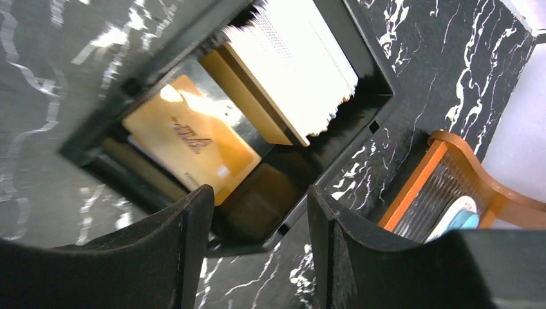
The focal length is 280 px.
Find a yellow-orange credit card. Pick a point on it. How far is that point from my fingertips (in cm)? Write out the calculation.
Where the fingertips would meet: pixel (258, 190), depth ~ 14.9 cm
Yellow-orange credit card: pixel (175, 125), depth ~ 19.9 cm
Forward = object depth - fingertip depth = 19.9 - 14.9 = 5.0 cm
Right of the fingertips ~ -6.2 cm
Down from the fingertips ~ -4.0 cm
Distance = sqrt(forward**2 + right**2 + down**2) = sqrt(5.0**2 + (-6.2)**2 + (-4.0)**2) = 8.9 cm
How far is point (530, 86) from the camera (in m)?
0.390
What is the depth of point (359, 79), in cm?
19.8
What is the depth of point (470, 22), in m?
0.315
